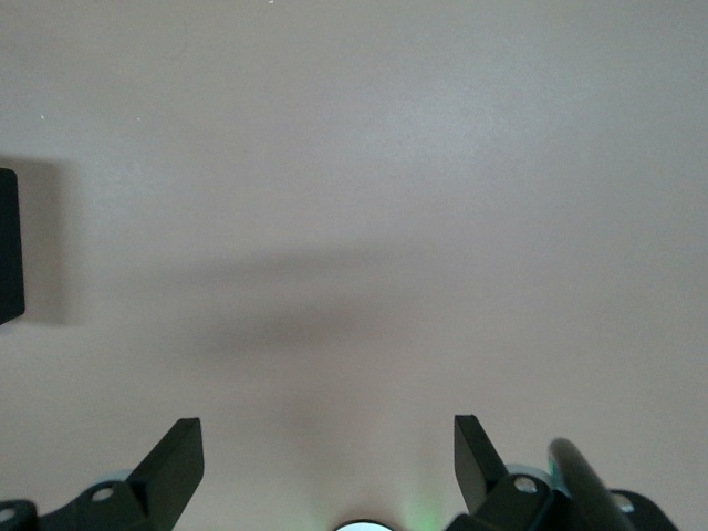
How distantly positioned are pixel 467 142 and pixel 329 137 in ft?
0.616

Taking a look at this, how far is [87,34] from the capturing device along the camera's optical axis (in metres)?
0.582

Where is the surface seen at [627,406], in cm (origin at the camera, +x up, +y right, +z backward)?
(-20.9, 40.5, -63.4)

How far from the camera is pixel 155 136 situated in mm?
602

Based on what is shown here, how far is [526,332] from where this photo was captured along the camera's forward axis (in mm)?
622

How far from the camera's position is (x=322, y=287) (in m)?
0.630

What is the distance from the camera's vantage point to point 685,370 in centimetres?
61.8

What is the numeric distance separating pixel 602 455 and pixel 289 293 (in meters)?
0.539

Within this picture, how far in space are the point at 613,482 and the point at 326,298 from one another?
0.531 m

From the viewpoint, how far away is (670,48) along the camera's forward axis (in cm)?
53.8

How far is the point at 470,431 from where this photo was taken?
0.135 metres

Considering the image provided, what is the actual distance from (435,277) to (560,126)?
261mm

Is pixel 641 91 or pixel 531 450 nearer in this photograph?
pixel 641 91

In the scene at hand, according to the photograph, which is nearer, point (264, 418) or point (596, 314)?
point (596, 314)

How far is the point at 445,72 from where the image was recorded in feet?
1.843

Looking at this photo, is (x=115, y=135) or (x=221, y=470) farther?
(x=221, y=470)

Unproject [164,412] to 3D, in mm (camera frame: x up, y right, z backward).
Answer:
(-234, -311, -688)

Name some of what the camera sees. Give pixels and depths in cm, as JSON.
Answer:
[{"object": "box", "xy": [9, 245], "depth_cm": 62.0}]
